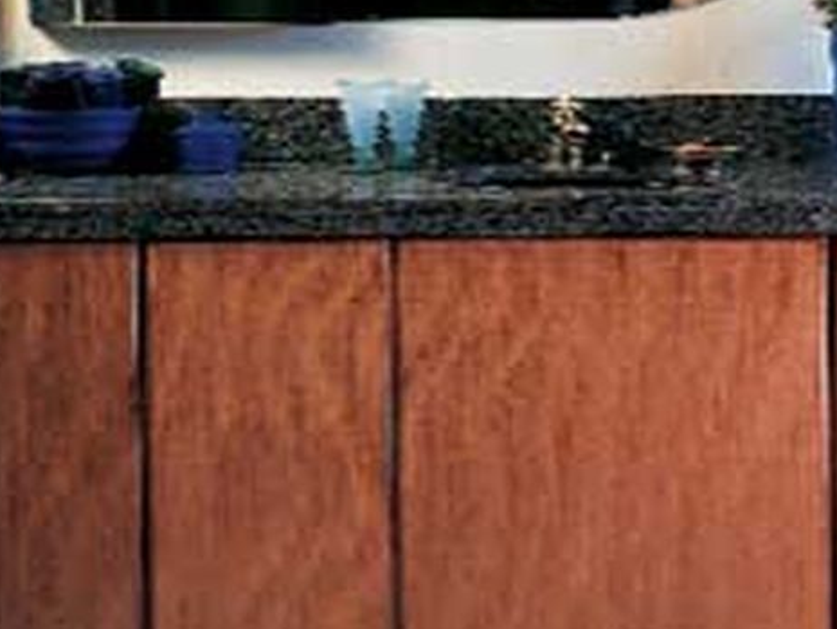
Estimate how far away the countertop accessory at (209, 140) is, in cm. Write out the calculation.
Endpoints: (175, 143), (244, 143)
Physical span ~ 11.7 cm
Apparent span = 244 - 175 = 69 px
Focal length ~ 2110 px
Depth = focal length * physical span / apparent span = 2110 * 11.7 / 69 = 357.8 cm
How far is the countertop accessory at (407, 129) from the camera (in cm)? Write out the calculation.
Endpoints: (405, 80), (405, 168)
Physical span ~ 15.1 cm
Apparent span = 168 - 80 = 88 px
Depth = focal length * physical span / apparent span = 2110 * 15.1 / 88 = 362.1 cm
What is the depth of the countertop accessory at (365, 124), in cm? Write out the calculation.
Endpoints: (363, 79), (363, 169)
Physical span ~ 15.6 cm
Apparent span = 169 - 79 = 90 px
Depth = focal length * physical span / apparent span = 2110 * 15.6 / 90 = 365.7 cm
